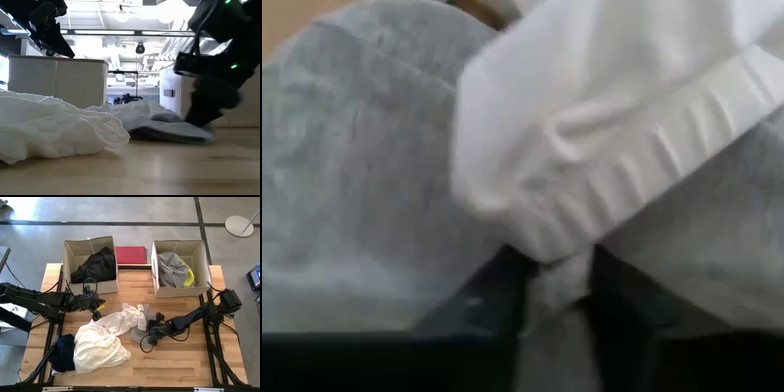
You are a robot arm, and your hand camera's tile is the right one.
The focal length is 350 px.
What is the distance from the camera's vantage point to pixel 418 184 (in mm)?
109

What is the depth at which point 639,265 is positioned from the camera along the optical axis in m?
0.099

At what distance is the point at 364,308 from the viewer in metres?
0.099

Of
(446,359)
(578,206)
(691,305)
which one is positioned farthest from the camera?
(578,206)

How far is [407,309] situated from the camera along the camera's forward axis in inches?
3.90

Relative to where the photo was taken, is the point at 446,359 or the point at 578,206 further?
the point at 578,206

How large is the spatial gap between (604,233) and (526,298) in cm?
2.7

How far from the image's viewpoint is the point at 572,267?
9.4cm

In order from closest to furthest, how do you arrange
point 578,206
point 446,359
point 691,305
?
point 446,359
point 691,305
point 578,206

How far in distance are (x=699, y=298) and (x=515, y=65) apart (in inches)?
3.32

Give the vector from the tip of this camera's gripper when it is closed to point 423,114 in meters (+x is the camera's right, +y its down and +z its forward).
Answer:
(-0.042, -0.045, 0.003)

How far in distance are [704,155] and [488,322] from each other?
0.241 ft

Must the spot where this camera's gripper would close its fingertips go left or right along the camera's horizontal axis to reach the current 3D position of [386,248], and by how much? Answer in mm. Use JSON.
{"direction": "left", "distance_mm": 52}

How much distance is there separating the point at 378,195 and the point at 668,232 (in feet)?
0.289

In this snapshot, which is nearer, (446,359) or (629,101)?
(446,359)

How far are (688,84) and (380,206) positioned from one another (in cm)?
9.7

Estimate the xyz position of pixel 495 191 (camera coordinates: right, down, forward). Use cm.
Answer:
(-0.8, -0.1, 9.6)

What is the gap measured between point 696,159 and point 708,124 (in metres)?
0.010

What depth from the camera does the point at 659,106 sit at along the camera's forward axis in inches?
3.82

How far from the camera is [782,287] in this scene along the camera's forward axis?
0.100m

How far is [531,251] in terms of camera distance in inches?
3.68

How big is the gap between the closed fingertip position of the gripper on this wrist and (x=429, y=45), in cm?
7.9

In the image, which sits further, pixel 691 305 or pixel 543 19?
pixel 543 19

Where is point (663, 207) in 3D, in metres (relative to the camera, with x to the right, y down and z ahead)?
(0.042, 0.003, 0.104)

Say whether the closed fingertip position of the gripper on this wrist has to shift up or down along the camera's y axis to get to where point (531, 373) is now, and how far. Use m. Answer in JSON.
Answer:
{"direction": "down", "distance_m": 0.027}

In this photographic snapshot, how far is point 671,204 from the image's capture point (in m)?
0.104

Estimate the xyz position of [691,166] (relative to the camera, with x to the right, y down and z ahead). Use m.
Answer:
(0.046, -0.008, 0.095)
